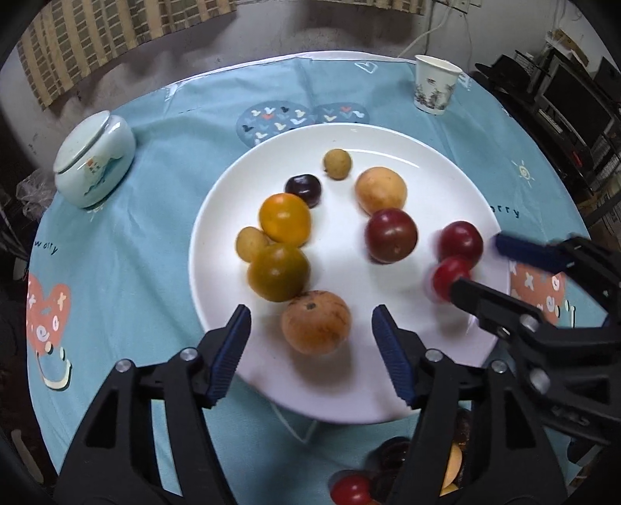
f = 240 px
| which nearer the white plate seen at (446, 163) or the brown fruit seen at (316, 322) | brown fruit |
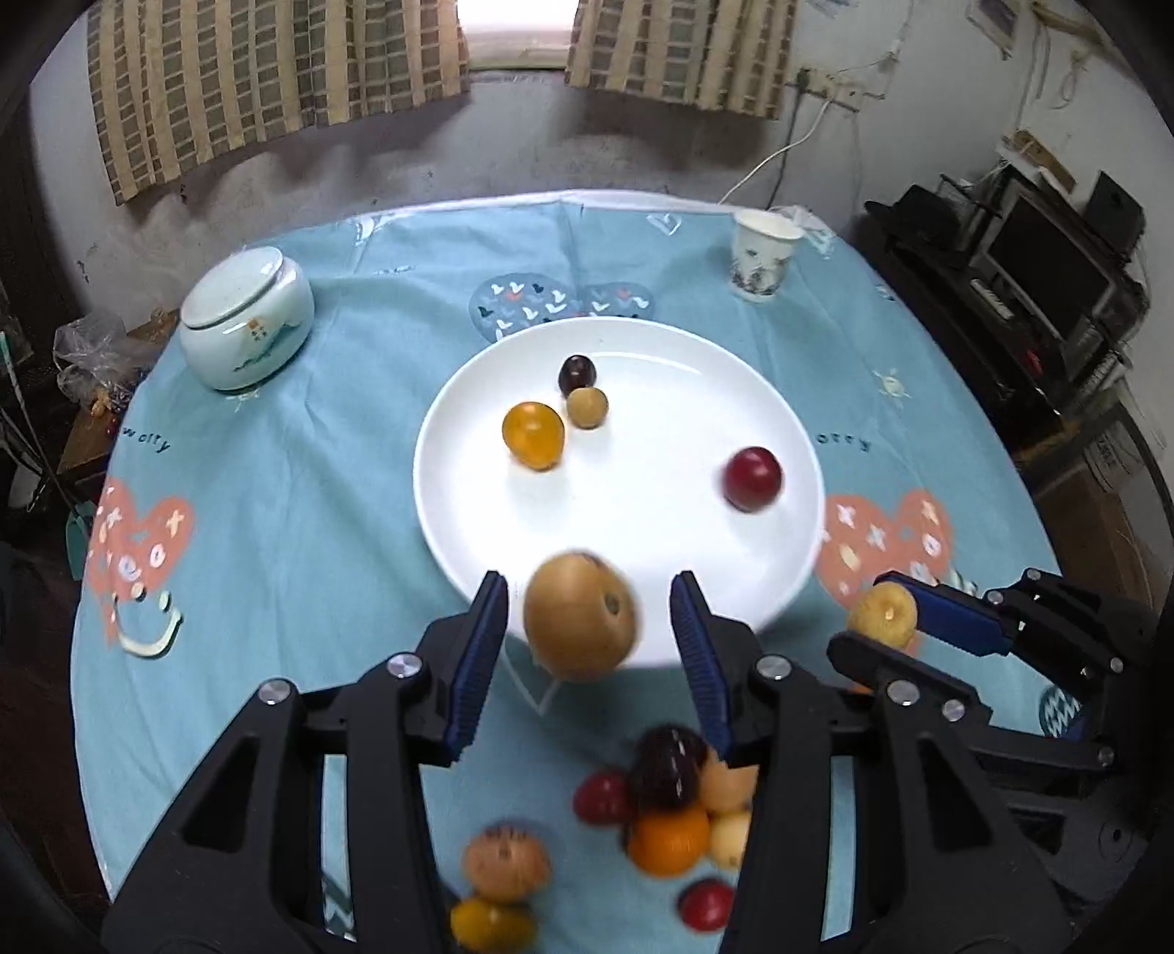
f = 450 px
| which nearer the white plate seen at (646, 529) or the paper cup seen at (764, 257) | white plate |
